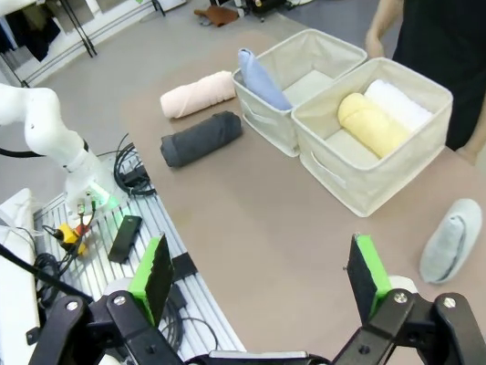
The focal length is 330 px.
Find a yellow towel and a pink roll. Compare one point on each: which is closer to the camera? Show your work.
Yellow towel: at (360, 116), depth ≈ 69.9 cm
Pink roll: at (182, 100), depth ≈ 91.0 cm
Comparison: 69.9 < 91.0
Closer to the camera: yellow towel
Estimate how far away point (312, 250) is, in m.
0.604
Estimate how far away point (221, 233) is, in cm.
67.8
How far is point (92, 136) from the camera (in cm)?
254.8
